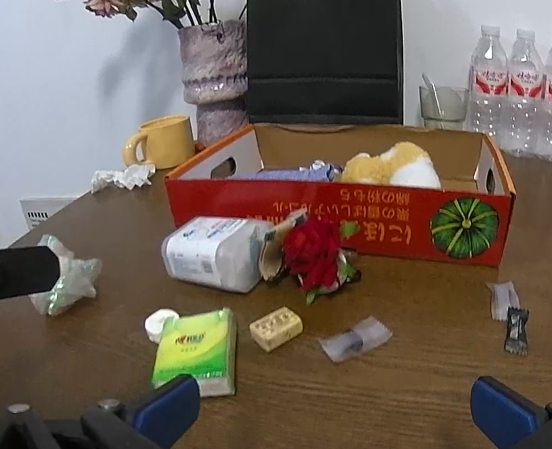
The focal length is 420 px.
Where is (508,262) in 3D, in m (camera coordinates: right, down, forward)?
(0.215, 0.031, 0.345)

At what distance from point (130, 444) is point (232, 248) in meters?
0.264

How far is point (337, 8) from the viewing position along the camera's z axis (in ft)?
1.969

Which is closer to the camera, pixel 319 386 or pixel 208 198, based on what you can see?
pixel 319 386

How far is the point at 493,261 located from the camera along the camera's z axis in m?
0.336

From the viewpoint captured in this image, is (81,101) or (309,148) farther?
(81,101)

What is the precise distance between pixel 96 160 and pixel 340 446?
107.2 cm

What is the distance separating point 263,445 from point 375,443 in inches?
2.48

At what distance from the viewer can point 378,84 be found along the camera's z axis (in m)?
0.622

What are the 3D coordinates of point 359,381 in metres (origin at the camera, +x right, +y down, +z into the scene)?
(0.051, 0.097, 0.244)

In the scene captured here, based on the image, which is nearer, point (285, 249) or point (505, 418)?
point (505, 418)

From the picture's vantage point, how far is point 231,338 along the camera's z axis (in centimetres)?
27.9

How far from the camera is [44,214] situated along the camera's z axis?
1.262 meters

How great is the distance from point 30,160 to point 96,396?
121.9cm

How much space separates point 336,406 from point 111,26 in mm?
1000

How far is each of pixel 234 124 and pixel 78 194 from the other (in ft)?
2.146

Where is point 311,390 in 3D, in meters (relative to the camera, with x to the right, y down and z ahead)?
(0.020, 0.102, 0.243)

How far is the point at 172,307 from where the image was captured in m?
0.341

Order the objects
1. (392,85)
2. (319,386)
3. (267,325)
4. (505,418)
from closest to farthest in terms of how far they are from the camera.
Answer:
(505,418)
(319,386)
(267,325)
(392,85)

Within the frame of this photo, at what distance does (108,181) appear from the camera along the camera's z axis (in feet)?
2.194

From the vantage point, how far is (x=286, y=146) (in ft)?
1.985

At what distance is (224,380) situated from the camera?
23.8 centimetres

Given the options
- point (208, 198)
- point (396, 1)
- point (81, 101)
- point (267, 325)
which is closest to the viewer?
point (267, 325)
